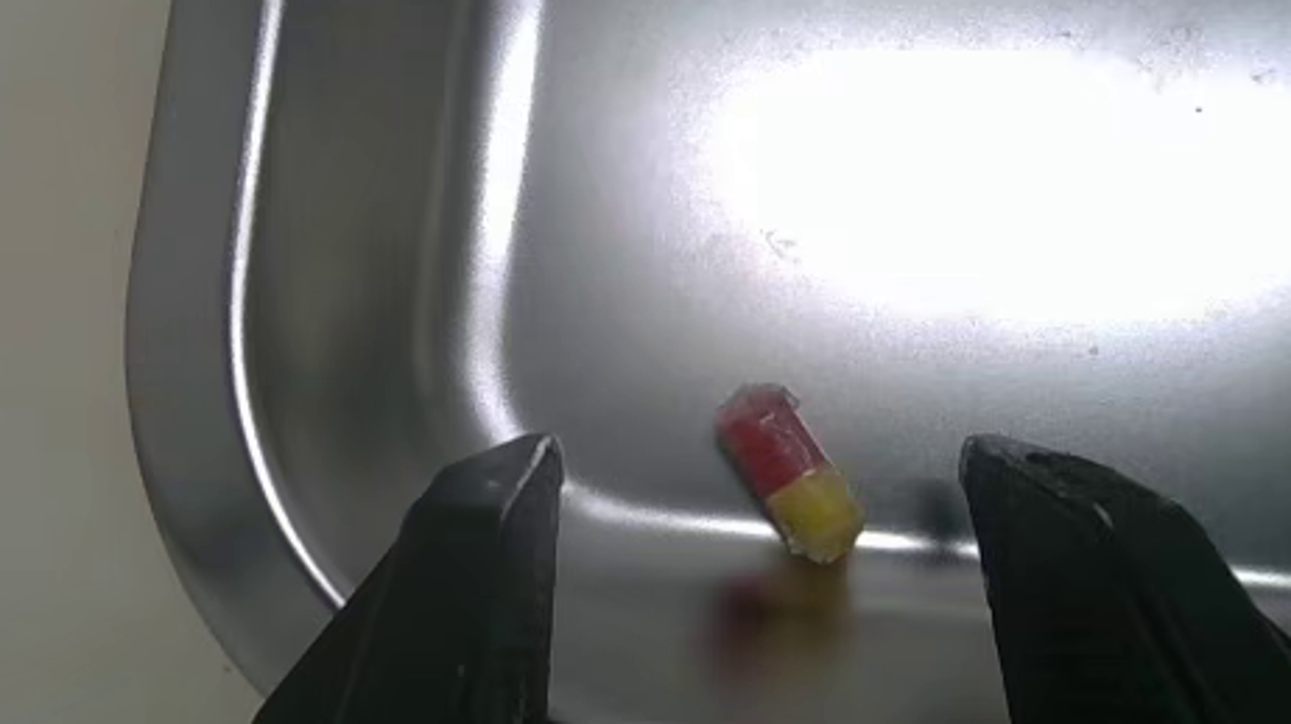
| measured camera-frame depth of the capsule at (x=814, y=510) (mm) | 108 |
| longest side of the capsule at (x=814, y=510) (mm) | 19 |
